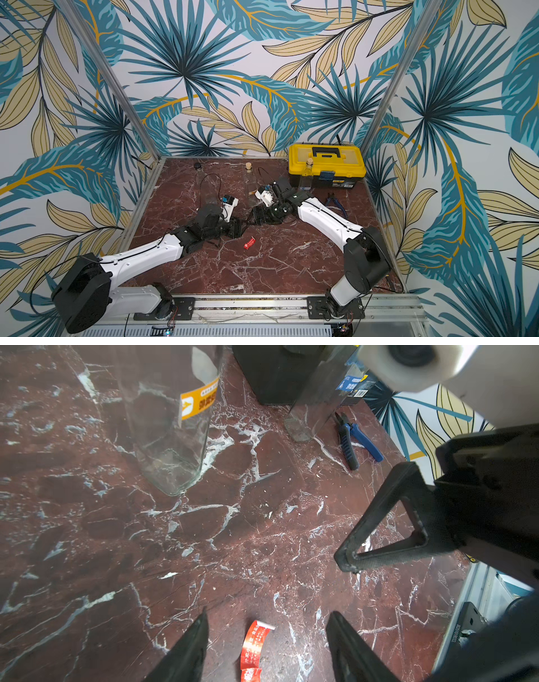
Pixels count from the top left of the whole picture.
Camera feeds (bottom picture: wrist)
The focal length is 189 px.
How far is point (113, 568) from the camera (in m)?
0.177
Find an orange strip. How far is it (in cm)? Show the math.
Pixel: (197, 402)
Edges: (195, 389), (204, 409)
Apparent size = sqrt((204 - 195)^2 + (409 - 389)^2) = 22 px
Physical size: about 1.5 cm
Depth = focal length * physical size / apparent size = 189 * 1.5 / 22 = 12.9 cm
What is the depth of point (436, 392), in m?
0.485
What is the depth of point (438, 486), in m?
0.125
